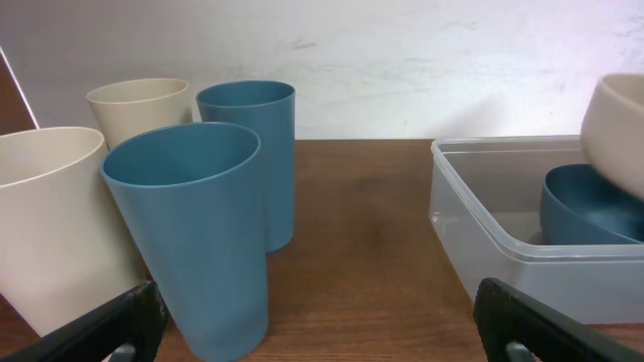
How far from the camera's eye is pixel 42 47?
0.556m

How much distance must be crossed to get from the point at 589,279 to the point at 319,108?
18.59 inches

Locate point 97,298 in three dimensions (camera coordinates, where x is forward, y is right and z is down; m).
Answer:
(0.238, -0.166, 0.086)

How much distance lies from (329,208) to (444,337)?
0.208m

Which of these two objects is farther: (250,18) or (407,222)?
(250,18)

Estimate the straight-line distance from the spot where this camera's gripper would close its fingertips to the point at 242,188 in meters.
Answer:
0.103

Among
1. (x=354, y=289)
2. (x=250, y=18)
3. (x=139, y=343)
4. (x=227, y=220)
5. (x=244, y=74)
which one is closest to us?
(x=139, y=343)

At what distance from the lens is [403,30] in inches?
21.30

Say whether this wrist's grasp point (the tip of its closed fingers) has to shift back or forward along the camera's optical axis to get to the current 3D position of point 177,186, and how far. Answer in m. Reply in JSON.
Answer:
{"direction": "forward", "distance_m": 0.067}

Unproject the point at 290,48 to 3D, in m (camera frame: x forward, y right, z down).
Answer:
(0.556, -0.055, -0.227)

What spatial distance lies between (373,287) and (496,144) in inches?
8.44

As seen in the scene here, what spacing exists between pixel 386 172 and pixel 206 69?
1.184 ft

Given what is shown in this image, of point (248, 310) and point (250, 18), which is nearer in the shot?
point (248, 310)

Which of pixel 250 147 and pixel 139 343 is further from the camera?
pixel 250 147

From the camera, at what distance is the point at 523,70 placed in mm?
572

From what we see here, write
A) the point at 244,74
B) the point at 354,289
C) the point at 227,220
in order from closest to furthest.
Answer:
the point at 227,220
the point at 354,289
the point at 244,74

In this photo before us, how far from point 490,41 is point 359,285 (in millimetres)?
477

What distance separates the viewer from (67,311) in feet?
0.751

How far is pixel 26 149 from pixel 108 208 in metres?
0.090

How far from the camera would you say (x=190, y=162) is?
24.4cm

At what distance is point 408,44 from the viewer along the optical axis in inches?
21.76

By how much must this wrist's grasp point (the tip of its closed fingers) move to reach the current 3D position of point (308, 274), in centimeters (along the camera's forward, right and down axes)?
(23.8, -1.4, 6.0)

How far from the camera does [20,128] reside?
605mm

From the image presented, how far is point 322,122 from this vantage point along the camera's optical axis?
2.044ft

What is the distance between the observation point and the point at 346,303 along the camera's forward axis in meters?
0.302

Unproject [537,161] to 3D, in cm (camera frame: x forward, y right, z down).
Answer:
(38.0, 25.2, -2.4)

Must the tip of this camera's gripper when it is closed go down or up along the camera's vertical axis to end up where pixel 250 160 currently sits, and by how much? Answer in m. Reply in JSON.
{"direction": "up", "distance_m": 0.046}
